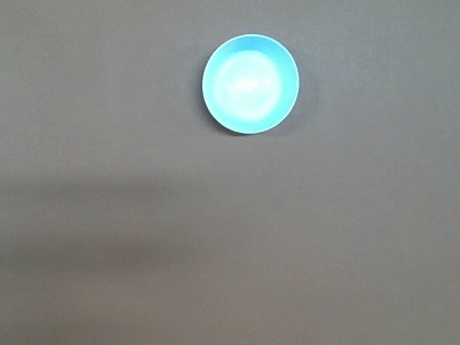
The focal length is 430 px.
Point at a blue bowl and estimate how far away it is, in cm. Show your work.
Location: (251, 74)
Opposite edges: (251, 34), (251, 133)
Size in pixels = 133 - 34 = 99 px
True size ≈ 12.4 cm
Distance = focal length · true size / size in pixels = 430 · 12.4 / 99 = 53.9 cm
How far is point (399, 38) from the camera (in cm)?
54.9
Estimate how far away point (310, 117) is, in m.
0.575
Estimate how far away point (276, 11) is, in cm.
55.0
